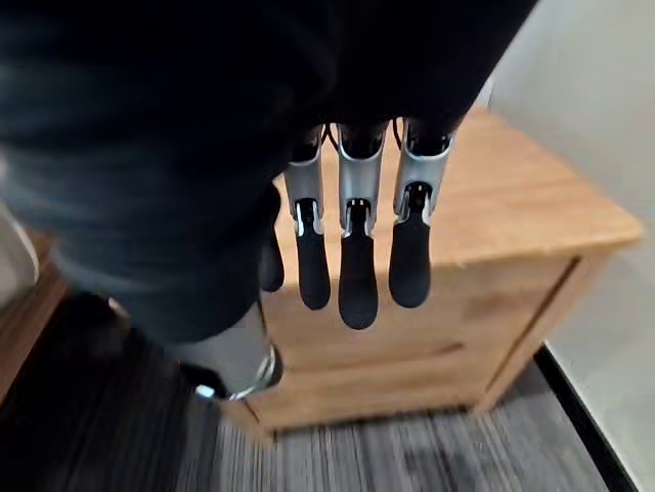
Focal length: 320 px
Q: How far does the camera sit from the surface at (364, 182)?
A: 0.122 m
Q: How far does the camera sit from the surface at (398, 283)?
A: 0.121 m
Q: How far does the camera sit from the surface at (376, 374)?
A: 0.459 m
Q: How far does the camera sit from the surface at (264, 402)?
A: 0.520 m
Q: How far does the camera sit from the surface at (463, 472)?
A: 0.531 m
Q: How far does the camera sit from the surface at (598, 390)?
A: 0.522 m
